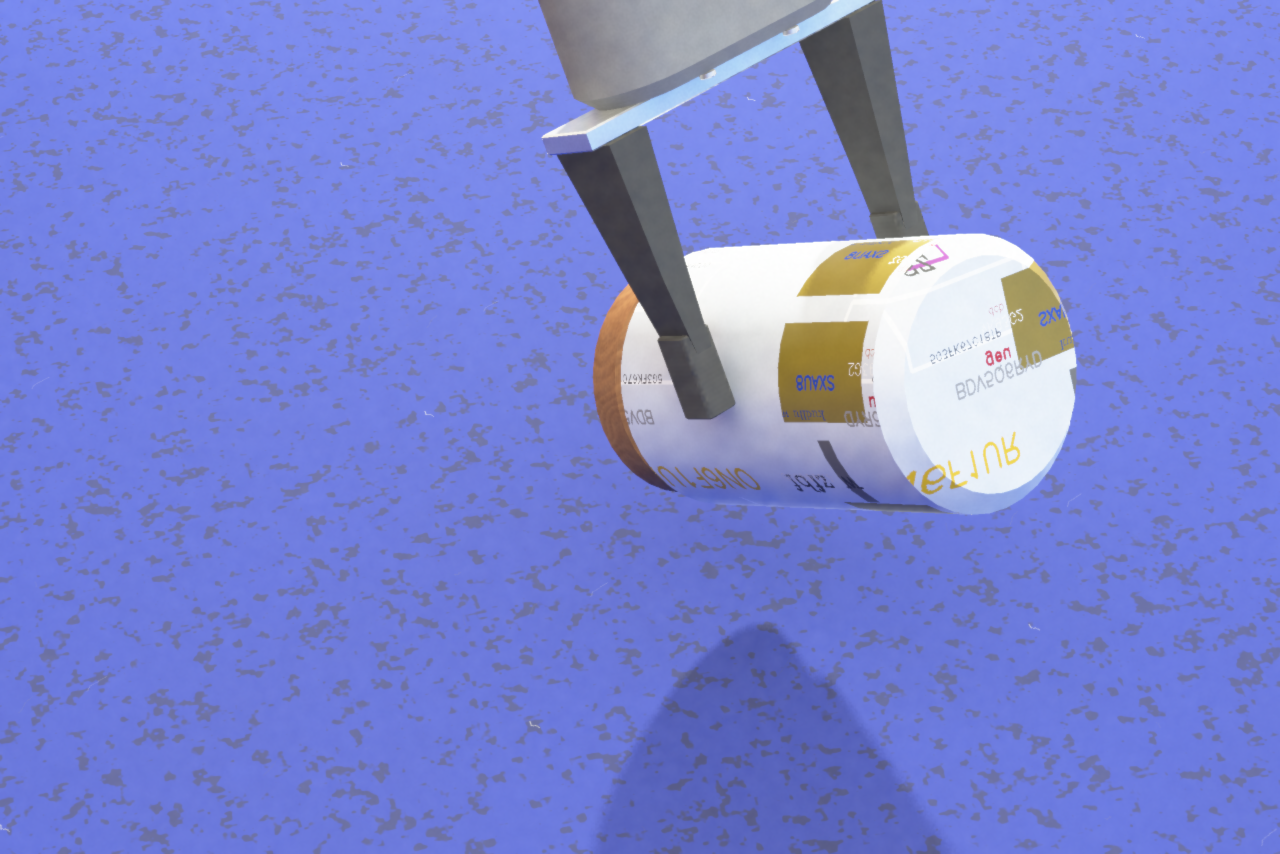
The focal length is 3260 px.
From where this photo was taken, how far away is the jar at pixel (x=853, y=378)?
Maybe 0.896 m.
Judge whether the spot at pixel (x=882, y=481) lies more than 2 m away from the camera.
no
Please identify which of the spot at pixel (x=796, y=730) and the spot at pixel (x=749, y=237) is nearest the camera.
The spot at pixel (x=796, y=730) is closer.
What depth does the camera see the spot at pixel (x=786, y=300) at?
Maybe 0.927 m.
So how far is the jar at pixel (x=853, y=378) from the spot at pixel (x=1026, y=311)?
Approximately 0.058 m.
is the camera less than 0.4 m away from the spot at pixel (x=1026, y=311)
no
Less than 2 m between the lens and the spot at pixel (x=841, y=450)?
yes
